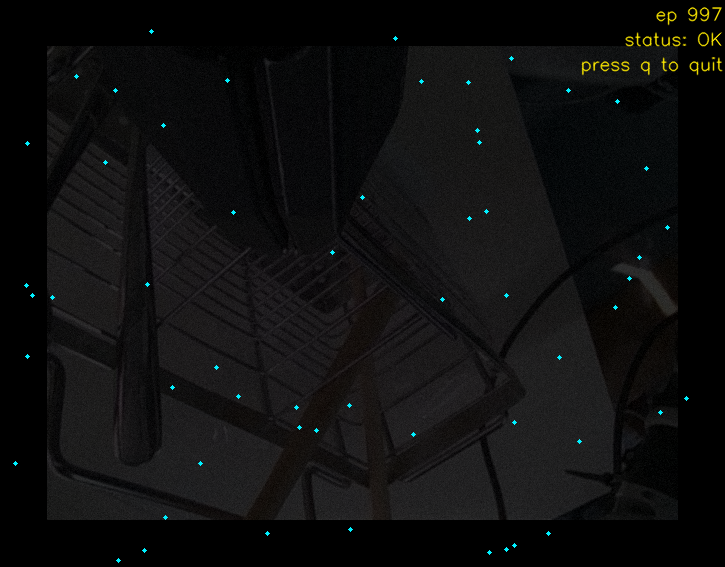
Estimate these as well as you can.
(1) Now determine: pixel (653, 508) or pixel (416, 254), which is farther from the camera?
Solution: Pixel (653, 508) is more distant.
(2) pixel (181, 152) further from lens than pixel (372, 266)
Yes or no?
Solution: No.
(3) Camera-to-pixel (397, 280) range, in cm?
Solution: Estimated at 18.0 cm.
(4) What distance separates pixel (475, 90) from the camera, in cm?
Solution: Depth: 30.1 cm.
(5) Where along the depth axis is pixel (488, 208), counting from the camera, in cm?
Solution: Roughly 35.5 cm from the viewpoint.
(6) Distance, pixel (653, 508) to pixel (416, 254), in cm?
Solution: It comes to 18.5 cm.
